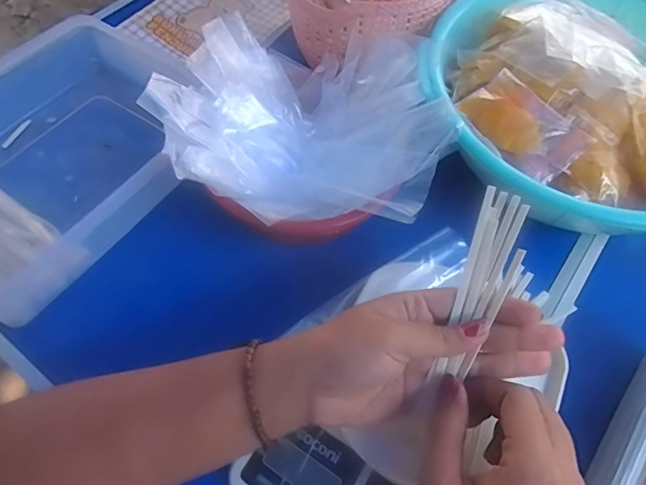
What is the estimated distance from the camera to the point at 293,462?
1.062 feet

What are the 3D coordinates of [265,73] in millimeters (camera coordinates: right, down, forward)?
(-49, -145, 403)

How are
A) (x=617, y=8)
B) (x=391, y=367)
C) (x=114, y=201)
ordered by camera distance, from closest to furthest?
(x=391, y=367) → (x=114, y=201) → (x=617, y=8)

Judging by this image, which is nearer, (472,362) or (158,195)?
(472,362)

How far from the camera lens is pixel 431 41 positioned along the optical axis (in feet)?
1.361

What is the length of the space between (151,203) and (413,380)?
0.881ft

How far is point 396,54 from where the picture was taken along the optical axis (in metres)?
0.380

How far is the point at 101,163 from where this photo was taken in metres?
0.469

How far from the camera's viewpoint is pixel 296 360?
10.72 inches

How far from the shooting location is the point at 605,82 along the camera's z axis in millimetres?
376

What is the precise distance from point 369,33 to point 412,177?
0.543 ft

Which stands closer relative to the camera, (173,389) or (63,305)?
(173,389)

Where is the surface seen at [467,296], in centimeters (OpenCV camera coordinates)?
(8.9, 3.3, 28.8)

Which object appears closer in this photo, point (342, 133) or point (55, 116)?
point (342, 133)

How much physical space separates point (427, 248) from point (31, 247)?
311 mm

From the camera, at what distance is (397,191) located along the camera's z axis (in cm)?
36.3

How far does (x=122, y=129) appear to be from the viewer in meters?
0.487

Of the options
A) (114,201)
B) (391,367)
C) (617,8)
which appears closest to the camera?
(391,367)

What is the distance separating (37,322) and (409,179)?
1.040ft

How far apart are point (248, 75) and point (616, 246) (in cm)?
36.6

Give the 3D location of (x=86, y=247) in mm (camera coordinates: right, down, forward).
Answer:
(-189, 4, 379)

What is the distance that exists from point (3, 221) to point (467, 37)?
470 mm

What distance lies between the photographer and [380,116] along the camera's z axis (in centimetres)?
38.7
